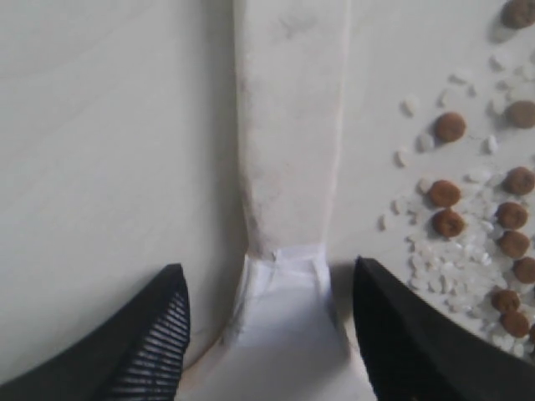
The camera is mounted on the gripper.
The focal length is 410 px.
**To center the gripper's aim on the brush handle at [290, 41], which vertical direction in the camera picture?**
up

